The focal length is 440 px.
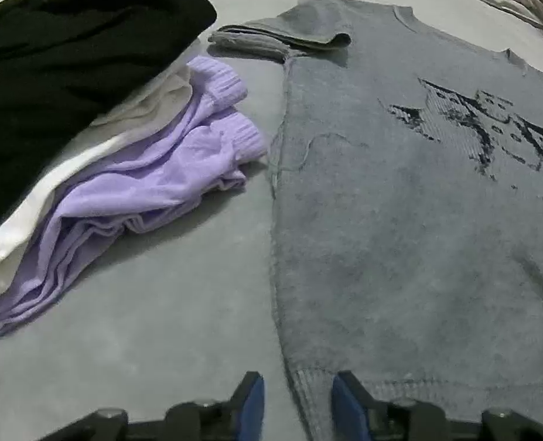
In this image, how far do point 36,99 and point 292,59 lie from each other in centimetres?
21.7

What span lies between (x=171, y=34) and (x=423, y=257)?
0.160 metres

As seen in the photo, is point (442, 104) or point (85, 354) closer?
point (85, 354)

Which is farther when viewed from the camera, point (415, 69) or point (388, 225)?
point (415, 69)

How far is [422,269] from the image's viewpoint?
0.672 feet

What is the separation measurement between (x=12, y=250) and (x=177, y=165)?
0.079 metres

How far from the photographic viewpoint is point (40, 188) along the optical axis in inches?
5.65

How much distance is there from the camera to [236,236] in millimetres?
202

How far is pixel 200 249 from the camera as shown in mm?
193

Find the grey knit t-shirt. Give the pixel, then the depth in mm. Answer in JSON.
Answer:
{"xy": [441, 229], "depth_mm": 228}

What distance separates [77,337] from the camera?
15.4 cm

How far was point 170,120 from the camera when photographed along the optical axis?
7.69 inches

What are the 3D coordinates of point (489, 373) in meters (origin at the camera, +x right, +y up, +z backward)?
(0.101, -0.069, -0.174)

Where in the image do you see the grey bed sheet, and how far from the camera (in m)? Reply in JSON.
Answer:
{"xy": [118, 347], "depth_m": 0.156}

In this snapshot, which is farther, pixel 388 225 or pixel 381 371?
pixel 388 225

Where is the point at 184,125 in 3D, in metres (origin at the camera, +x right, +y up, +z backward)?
(-0.041, 0.045, -0.200)

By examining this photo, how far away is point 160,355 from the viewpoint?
0.521ft

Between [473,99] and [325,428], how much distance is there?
34.2 centimetres

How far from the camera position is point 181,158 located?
0.613 ft
